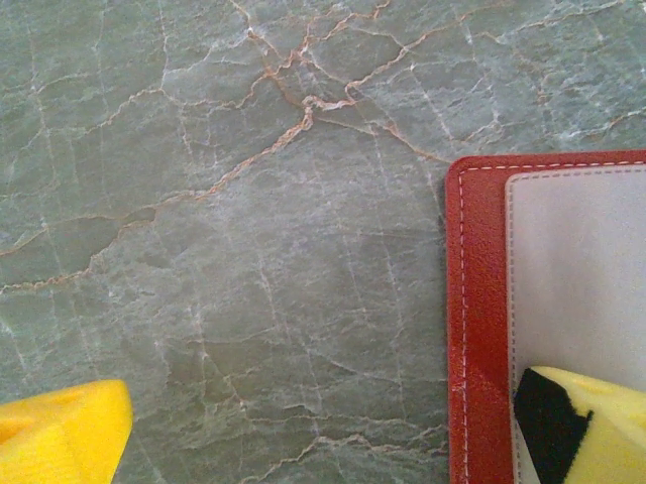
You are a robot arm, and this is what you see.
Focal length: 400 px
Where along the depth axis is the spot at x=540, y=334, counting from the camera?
Roughly 95mm from the viewpoint.
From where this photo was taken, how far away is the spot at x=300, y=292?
108mm.
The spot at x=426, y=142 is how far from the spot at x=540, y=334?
Roughly 56mm.
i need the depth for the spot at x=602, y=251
Looks like 92mm.
